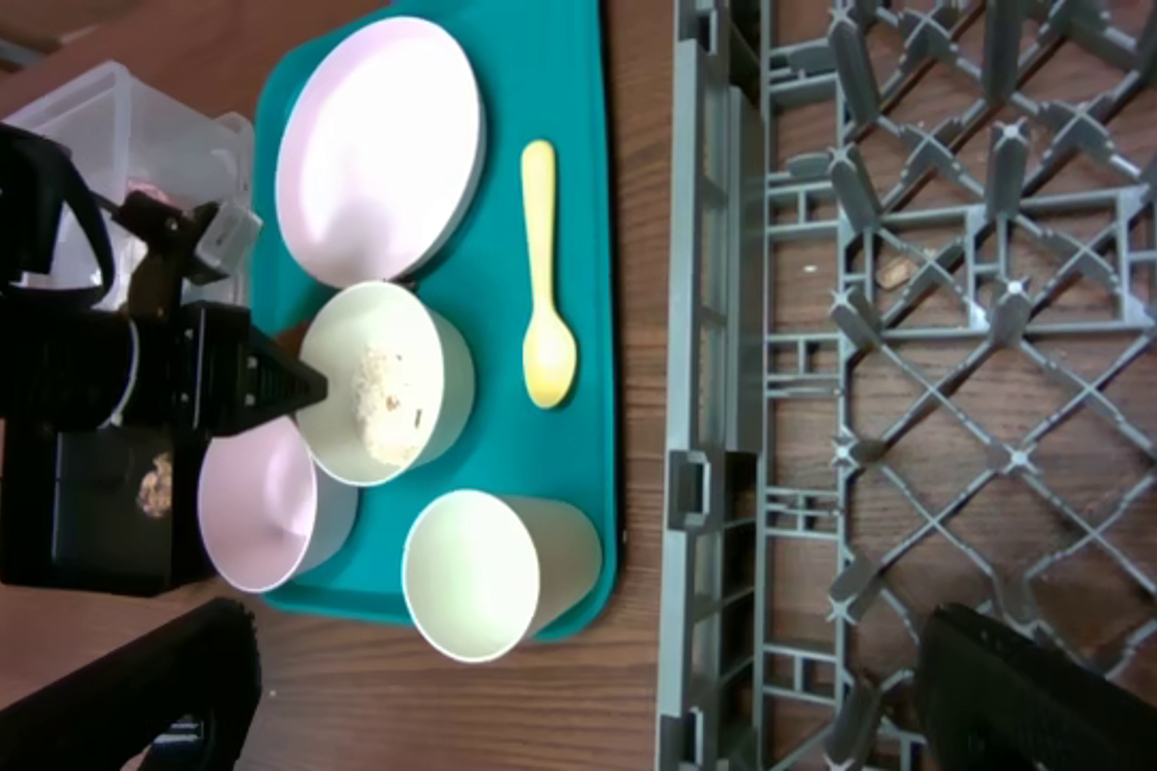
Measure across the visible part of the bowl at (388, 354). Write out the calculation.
Physical size ≈ 11.8 cm
Edges: (384, 481), (390, 284)
Size in the image = sqrt((390 - 384)^2 + (481 - 284)^2) = 197 px
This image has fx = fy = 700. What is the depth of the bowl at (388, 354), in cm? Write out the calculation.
Distance = focal length * physical size / size in the image = 700 * 11.8 / 197 = 41.9 cm
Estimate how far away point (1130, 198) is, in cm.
26.4
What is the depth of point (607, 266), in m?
0.376
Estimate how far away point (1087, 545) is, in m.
0.269
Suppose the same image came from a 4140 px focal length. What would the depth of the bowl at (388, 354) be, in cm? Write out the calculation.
Distance = focal length * physical size / size in the image = 4140 * 11.8 / 197 = 248.0 cm
